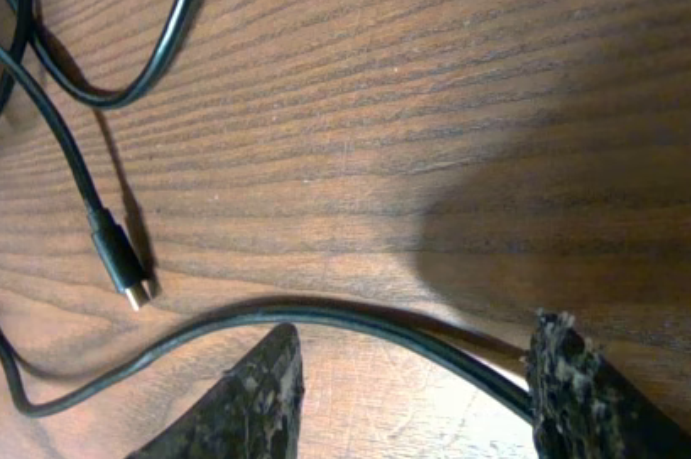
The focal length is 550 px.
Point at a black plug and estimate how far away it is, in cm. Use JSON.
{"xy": [122, 262], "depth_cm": 16.9}
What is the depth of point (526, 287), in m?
0.105
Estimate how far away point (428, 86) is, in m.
0.112
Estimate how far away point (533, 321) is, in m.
0.105
